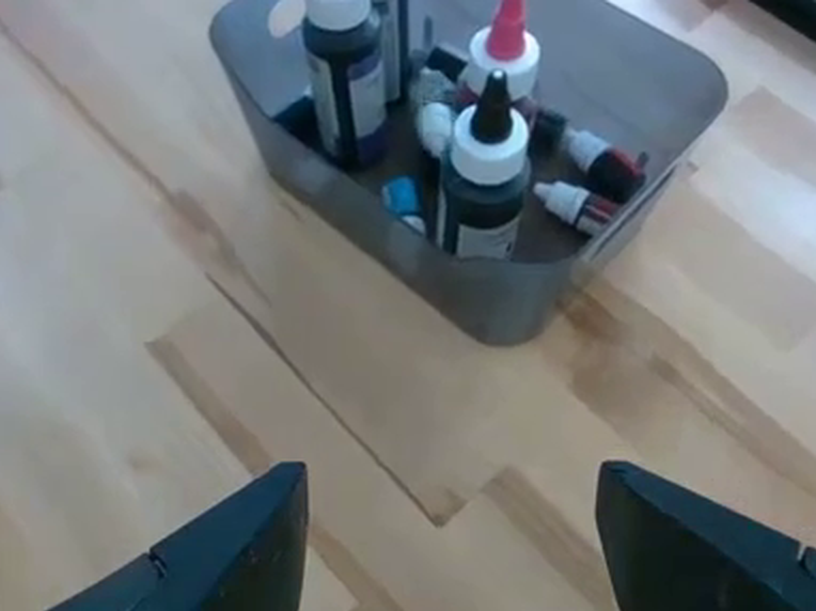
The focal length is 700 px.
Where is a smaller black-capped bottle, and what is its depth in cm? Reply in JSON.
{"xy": [483, 178], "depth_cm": 25.9}
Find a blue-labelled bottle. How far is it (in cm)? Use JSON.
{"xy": [355, 43], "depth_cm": 30.7}
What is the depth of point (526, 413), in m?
0.316
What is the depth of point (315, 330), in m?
0.333
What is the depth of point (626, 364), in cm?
32.4
